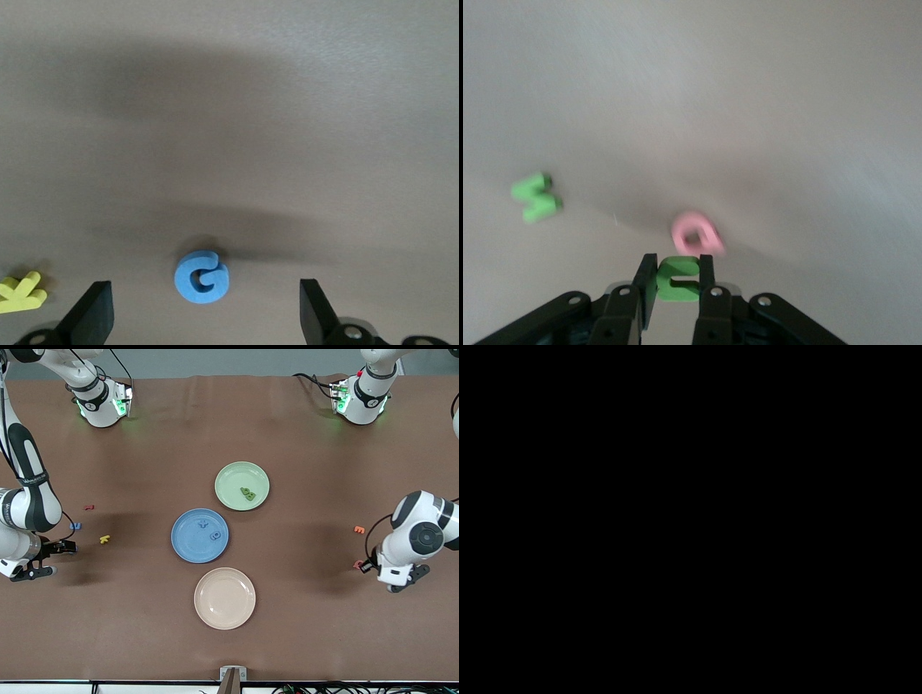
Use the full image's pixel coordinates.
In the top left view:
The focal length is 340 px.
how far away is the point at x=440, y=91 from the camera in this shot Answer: Around 17 centimetres.
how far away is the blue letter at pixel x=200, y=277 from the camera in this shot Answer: Around 20 centimetres.
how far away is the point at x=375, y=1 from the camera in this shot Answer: Around 16 centimetres.
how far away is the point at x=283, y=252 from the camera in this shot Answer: Around 20 centimetres.
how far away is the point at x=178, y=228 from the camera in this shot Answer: Around 20 centimetres.
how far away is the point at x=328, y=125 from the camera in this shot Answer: Around 18 centimetres.
